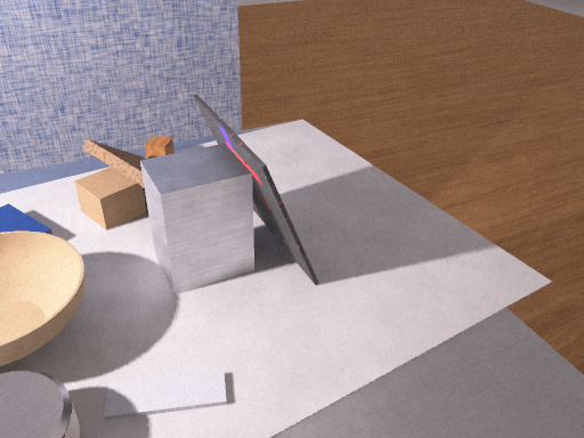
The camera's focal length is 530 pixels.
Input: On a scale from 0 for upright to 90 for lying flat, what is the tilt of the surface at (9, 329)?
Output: Roughly 90°
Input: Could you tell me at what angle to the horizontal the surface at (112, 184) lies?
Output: Roughly 0°
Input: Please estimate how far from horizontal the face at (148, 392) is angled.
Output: Roughly 0°
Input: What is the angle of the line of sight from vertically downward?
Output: Roughly 55°
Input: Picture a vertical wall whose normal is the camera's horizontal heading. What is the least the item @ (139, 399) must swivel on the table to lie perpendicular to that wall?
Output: Roughly 80°
